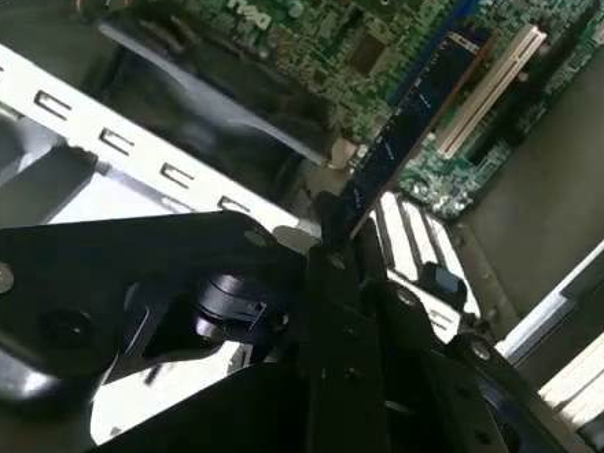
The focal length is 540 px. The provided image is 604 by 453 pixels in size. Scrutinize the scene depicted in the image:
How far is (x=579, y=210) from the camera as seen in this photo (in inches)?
10.26

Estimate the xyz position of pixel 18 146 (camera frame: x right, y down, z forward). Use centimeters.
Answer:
(-18.3, -5.2, 35.7)

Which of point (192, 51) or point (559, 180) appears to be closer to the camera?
point (192, 51)

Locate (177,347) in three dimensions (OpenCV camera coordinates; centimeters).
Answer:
(-2.3, 2.3, 10.1)

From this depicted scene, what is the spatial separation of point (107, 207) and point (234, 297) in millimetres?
295

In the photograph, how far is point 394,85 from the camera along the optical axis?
325mm

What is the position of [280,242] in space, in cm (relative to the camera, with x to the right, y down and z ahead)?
(-0.5, 0.4, 12.6)

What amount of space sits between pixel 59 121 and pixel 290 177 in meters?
0.081

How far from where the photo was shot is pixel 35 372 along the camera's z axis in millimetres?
64

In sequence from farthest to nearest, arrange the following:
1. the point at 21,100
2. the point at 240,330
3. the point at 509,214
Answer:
the point at 509,214 → the point at 21,100 → the point at 240,330

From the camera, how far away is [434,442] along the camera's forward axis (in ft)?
0.257

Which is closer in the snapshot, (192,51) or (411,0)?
(192,51)

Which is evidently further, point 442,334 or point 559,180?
point 559,180

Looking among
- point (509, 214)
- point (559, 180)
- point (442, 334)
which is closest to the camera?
point (442, 334)

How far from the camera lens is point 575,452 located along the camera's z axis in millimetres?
92

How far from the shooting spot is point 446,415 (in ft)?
0.262

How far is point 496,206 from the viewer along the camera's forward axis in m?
0.332

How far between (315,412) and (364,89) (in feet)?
0.916

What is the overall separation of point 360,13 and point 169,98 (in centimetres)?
15.6

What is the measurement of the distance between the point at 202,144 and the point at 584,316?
0.529 ft

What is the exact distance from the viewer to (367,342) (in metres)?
0.091

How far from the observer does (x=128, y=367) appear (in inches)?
3.52

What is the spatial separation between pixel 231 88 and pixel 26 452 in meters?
0.170
